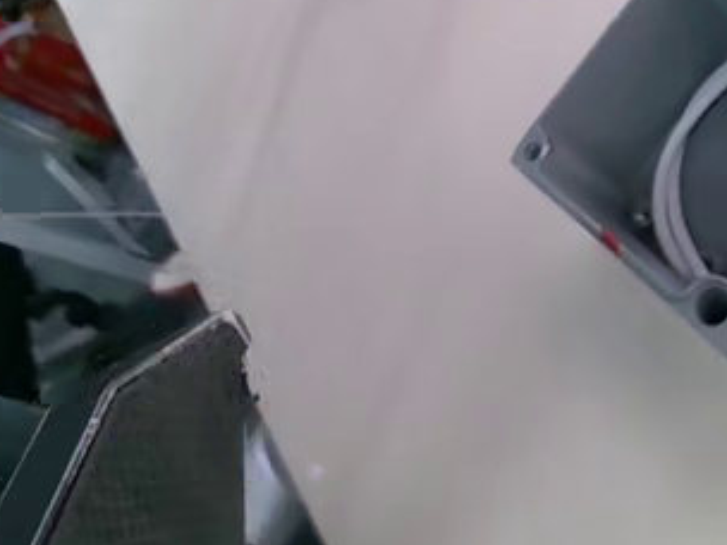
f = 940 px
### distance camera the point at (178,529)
9 cm

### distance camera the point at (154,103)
36 cm

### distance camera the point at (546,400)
22 cm

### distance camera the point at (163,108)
35 cm

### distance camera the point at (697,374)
20 cm

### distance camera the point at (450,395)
24 cm

